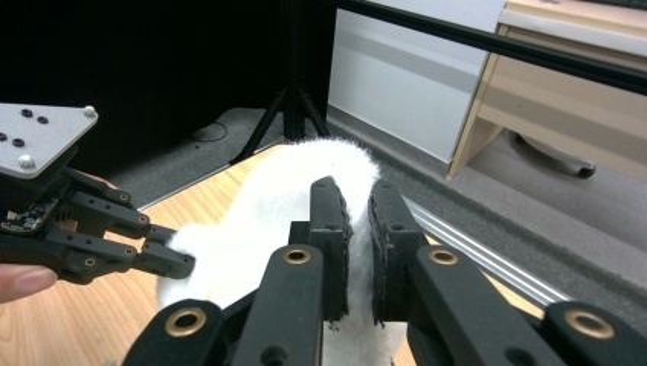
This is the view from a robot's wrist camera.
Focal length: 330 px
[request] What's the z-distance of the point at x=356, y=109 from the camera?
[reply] roughly 1.71 m
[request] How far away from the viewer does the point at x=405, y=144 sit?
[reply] roughly 1.58 m
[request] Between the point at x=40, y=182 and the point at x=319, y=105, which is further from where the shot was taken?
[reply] the point at x=319, y=105
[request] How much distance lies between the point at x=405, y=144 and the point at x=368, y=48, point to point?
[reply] roughly 0.47 m
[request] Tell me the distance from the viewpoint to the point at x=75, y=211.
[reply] roughly 0.22 m
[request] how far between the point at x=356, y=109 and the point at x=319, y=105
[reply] roughly 0.27 m
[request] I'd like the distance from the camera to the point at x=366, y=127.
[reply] roughly 1.71 m
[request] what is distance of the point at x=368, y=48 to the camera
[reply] roughly 1.47 m
